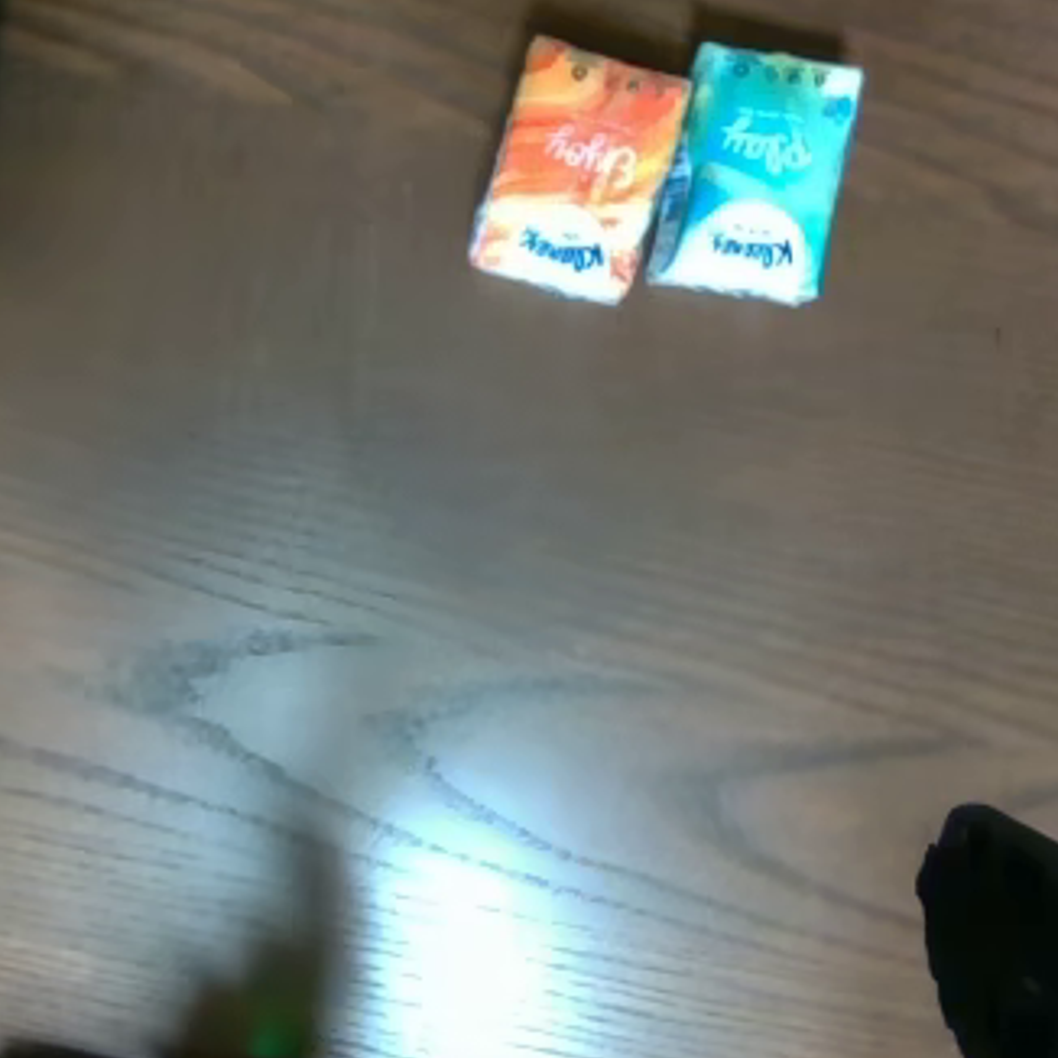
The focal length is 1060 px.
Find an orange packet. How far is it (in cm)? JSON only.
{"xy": [585, 150], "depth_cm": 33.1}
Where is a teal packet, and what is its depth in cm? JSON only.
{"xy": [754, 183], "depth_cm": 32.5}
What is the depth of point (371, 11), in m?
0.36
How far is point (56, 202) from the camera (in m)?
0.37
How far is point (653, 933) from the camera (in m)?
0.40
